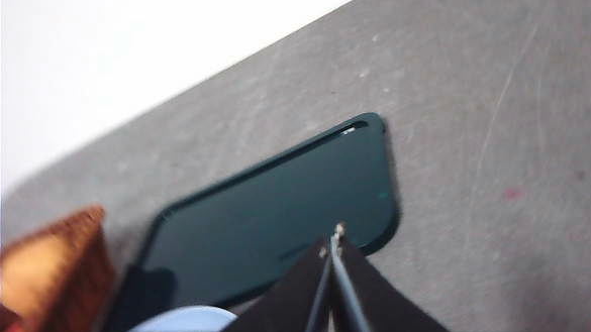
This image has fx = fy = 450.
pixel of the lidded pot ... Not in frame
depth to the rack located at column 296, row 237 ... Can't see any rack
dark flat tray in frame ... Yes
